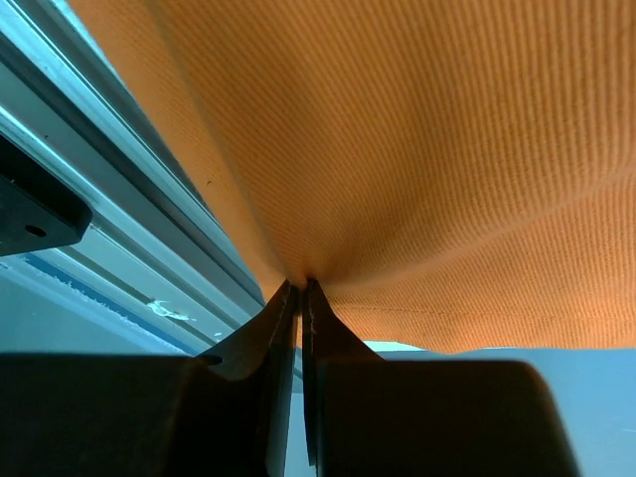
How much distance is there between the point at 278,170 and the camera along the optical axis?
11.1cm

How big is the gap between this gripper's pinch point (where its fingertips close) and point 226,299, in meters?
0.046

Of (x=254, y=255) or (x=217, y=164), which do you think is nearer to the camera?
(x=217, y=164)

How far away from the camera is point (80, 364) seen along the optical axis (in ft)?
0.111

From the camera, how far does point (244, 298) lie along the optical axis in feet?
0.612

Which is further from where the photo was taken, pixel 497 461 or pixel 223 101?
pixel 223 101

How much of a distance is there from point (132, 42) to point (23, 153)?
5.1 cm

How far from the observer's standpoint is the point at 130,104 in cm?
10.7

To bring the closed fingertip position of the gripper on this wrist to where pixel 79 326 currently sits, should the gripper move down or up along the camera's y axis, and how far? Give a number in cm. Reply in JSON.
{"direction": "down", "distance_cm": 3.1}

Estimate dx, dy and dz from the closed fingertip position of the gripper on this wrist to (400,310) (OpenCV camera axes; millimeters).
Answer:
(41, 11, 14)

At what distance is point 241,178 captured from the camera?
4.61 inches

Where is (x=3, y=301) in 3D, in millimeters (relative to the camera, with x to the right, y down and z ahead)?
(-165, 30, 201)

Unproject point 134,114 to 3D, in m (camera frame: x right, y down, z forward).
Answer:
(-0.052, -0.037, 0.110)

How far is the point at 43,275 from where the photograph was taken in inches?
6.76

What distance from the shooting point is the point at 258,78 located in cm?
8.9

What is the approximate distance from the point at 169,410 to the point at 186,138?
95mm

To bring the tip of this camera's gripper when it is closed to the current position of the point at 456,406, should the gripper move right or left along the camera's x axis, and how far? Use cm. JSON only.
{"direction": "right", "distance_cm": 1.8}

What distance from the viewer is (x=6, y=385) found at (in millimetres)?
32

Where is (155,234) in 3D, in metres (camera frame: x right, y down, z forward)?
(-0.059, -0.004, 0.139)

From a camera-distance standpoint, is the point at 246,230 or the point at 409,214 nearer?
the point at 409,214

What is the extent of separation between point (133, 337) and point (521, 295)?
0.208m

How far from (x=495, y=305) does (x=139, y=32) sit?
5.64 inches

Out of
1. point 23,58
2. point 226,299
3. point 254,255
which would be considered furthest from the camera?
point 226,299

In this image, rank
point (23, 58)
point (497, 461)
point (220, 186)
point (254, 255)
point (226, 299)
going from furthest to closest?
point (226, 299) → point (254, 255) → point (220, 186) → point (23, 58) → point (497, 461)

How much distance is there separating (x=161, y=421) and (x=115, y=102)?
3.98 inches

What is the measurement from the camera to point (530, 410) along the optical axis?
0.032m

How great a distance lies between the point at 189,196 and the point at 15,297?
0.431 ft
